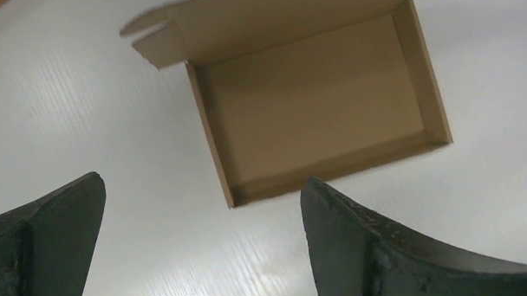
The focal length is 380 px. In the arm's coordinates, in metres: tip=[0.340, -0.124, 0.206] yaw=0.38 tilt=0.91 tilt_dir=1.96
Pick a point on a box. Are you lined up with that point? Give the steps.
Box: at (297, 117)
Spot straight below the gripper: (210, 160)
Error right in the picture ≈ 0.080 m
Error up in the picture ≈ 0.041 m
Picture right, in the arm's axes = (cos(yaw), sin(yaw)) = (cos(0.38), sin(0.38)) = (0.929, 0.371)
Picture up, in the arm's axes = (-sin(yaw), cos(yaw)) = (-0.371, 0.929)
Move = error right * picture right + error up * picture up = 0.080 * (0.929, 0.371) + 0.041 * (-0.371, 0.929) = (0.059, 0.068) m
Goal = tip + move = (0.340, -0.124) + (0.059, 0.068) = (0.399, -0.056) m
Length of the move = sqrt(0.059^2 + 0.068^2) = 0.090 m
Lined up (within 0.02 m)? 0.090 >= 0.02, so no
